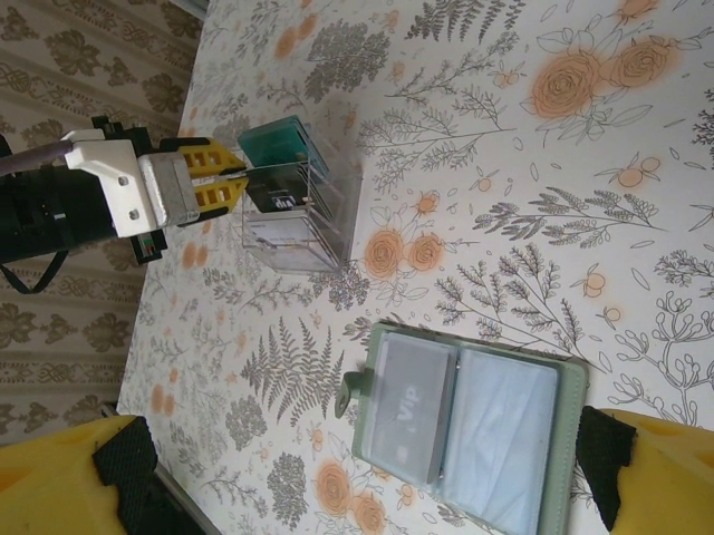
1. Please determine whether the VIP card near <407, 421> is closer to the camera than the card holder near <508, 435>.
No
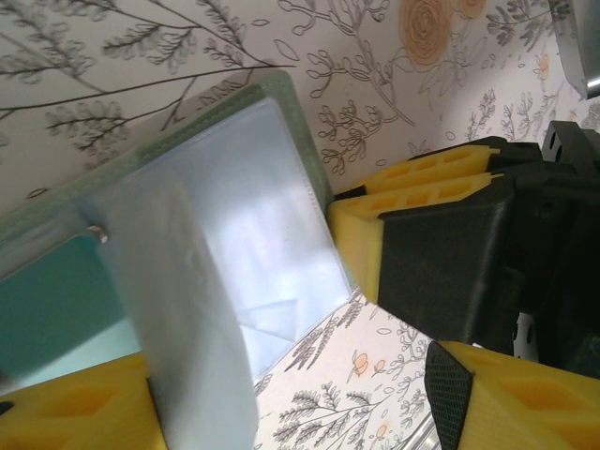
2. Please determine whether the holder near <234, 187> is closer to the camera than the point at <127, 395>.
No
